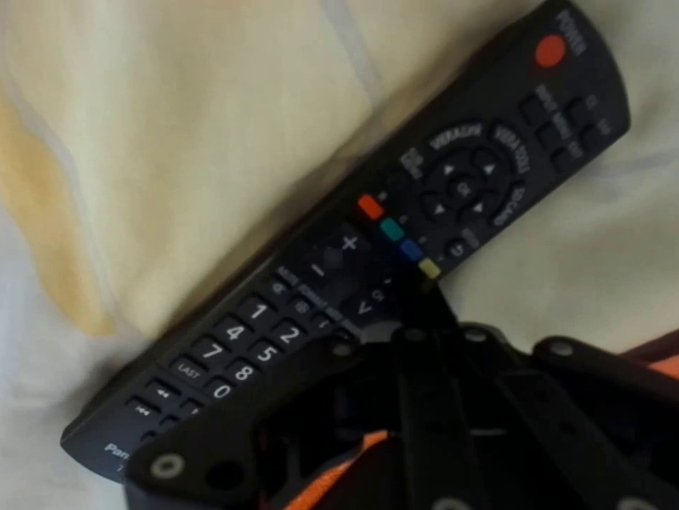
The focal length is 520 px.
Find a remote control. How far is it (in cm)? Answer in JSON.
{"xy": [527, 115], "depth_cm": 14.5}
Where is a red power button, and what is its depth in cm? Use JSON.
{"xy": [552, 47], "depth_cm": 13.8}
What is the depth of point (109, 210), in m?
0.15
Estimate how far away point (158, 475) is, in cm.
8.3
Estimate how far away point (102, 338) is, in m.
0.17
